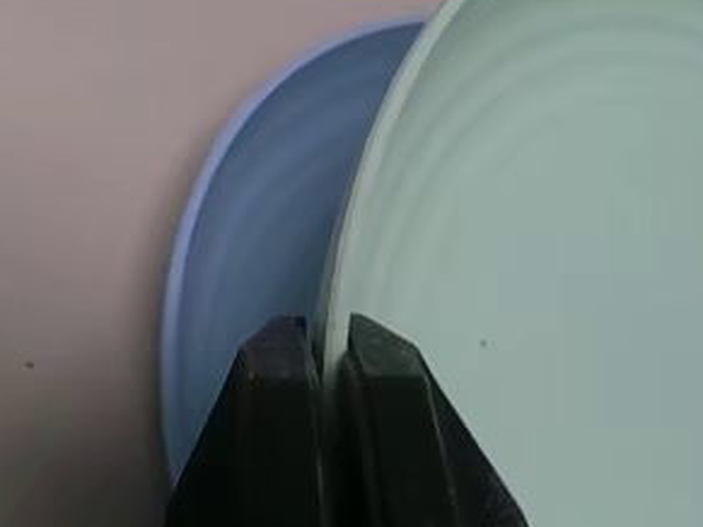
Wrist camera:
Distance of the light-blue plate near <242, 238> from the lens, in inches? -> 7.6 in
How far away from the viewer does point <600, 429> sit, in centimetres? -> 15.9 cm
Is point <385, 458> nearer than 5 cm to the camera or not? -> no
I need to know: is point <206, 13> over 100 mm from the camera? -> yes
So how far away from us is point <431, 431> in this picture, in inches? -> 3.7 in
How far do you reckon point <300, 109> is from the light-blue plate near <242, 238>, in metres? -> 0.032 m
